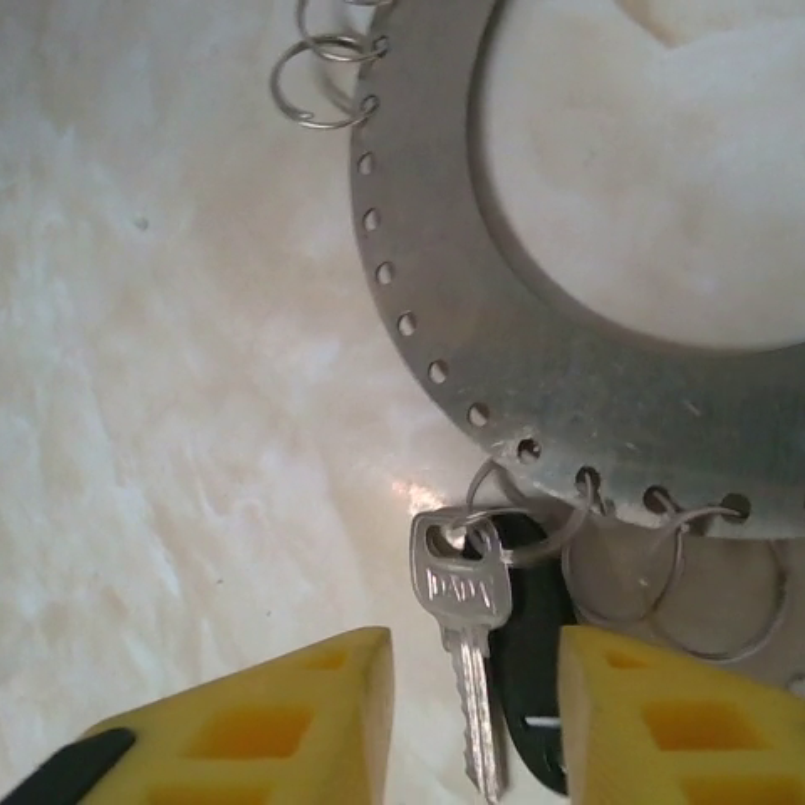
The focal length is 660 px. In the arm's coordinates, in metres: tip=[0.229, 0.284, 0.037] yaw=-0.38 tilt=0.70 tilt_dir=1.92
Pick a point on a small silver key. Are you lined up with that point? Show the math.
Small silver key: pixel (465, 596)
Where the gripper would land, going straight down: (534, 625)
Offset right in the image: about -0.013 m
Offset up in the image: about 0.003 m
Image right, in the arm's axes = (cos(yaw), sin(yaw)) = (cos(-0.38), sin(-0.38)) = (0.929, -0.371)
Image up, in the arm's axes = (-sin(yaw), cos(yaw)) = (0.371, 0.929)
Move = offset right * image right + offset up * image up = -0.013 * (0.929, -0.371) + 0.003 * (0.371, 0.929) = (-0.011, 0.008) m
New position = tip + move = (0.229, 0.284) + (-0.011, 0.008) = (0.218, 0.292) m
Length of the move = sqrt((-0.011)^2 + 0.008^2) = 0.014 m
Lined up (within 0.02 m)? 0.014 < 0.02, so yes
